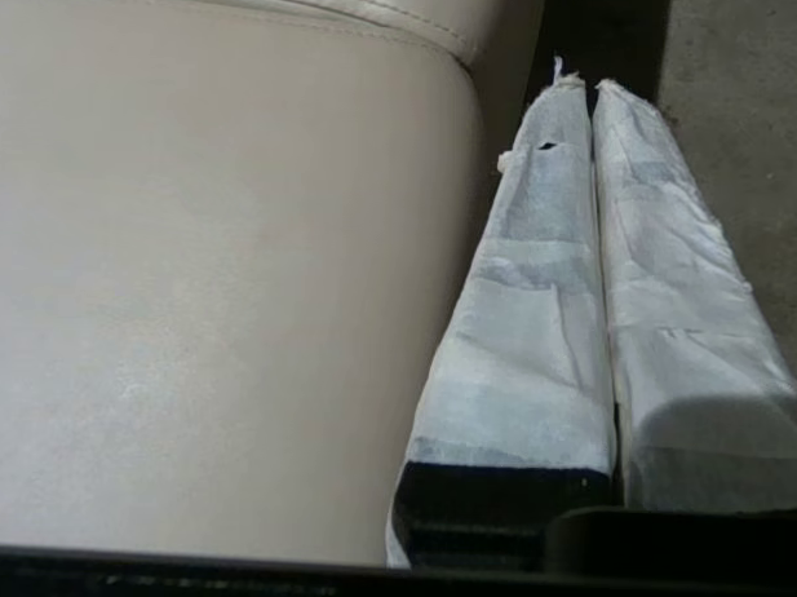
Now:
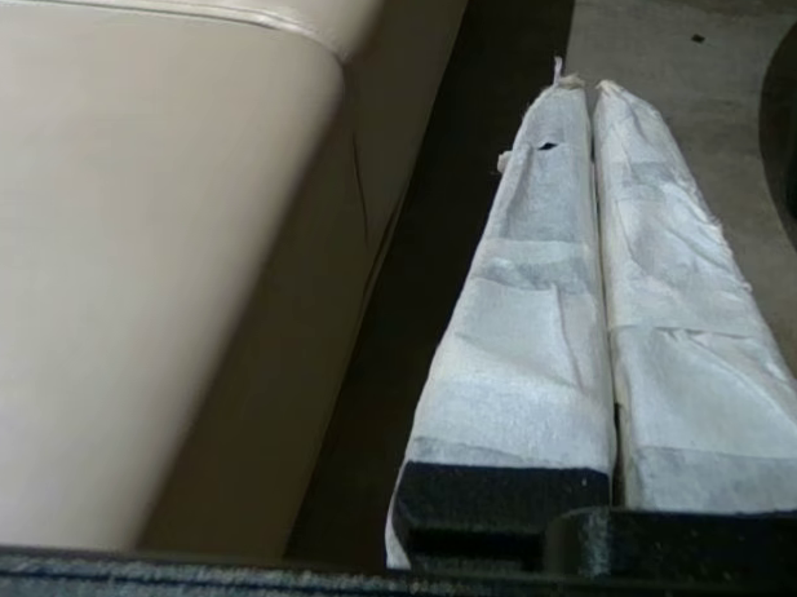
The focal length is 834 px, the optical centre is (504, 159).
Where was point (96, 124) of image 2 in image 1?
[87, 290]
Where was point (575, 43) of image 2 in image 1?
out of view
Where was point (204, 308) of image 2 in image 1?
out of view
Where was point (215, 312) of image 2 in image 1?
out of view
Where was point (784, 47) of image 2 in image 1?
out of view
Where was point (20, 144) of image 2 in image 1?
out of view
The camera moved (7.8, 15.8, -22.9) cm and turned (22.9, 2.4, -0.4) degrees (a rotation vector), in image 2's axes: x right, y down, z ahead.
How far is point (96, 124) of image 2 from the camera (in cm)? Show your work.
Same point in image 1: (87, 290)
Lens distortion: small
With the camera's turn undone = (87, 290) rotated by (-22.9, -2.4, 0.4) degrees = (-34, 682)
Parallax in y = 682 − 124 = 558 px
Pixels from centre = 682 − 159 = 523 px
Depth = (focal length × move down − pixels from centre × move ahead) / parallax = (834 × 15.8 − 523 × (-22.9)) / 558 = (13177.2 − (-11976.7)) / 558 = 25153.9 / 558 = 45.1 cm
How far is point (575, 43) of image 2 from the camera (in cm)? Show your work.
Same point in image 1: out of view, so can't triangulate
Depth by eye ≈ 123.4 cm
